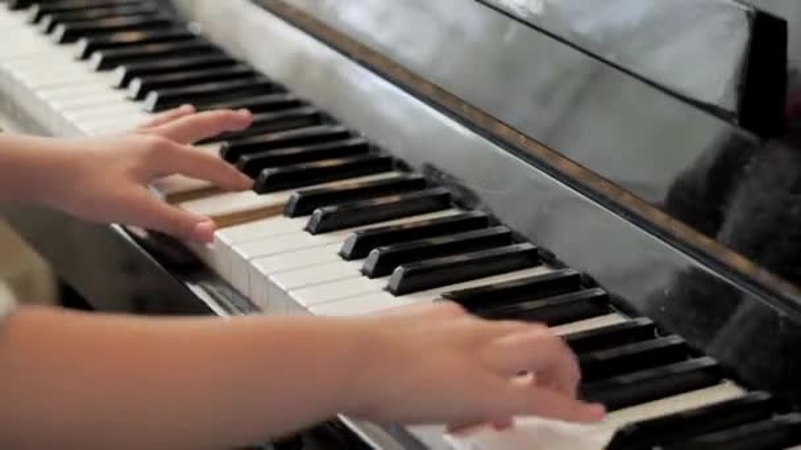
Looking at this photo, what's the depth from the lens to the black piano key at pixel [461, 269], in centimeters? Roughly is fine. Estimated at 108 cm.
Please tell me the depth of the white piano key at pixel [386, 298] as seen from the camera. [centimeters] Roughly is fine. The white piano key at pixel [386, 298] sits about 105 cm away.
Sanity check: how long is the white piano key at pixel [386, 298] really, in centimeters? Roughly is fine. Maybe 14 cm.
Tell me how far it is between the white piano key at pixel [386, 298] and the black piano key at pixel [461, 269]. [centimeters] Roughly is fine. I get 5 cm.
